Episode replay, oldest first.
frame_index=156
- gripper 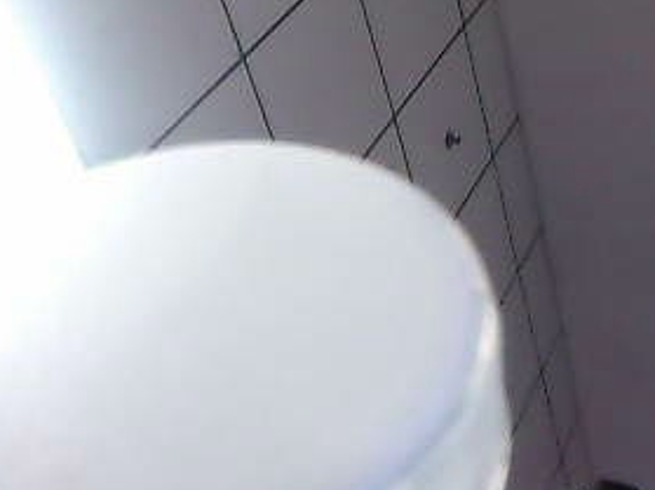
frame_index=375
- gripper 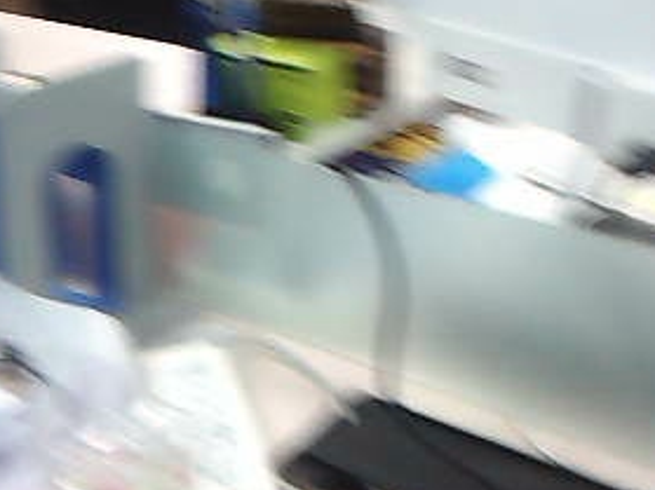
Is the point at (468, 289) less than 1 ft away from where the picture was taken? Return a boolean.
False

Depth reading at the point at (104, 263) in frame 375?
3.0 ft

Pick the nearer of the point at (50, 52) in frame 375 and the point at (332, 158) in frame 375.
The point at (332, 158) in frame 375

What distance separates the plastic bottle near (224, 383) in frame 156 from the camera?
0.2 ft

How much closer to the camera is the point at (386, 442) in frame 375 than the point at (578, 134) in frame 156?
9.9 ft

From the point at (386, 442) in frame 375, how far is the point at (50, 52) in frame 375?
3.5 ft

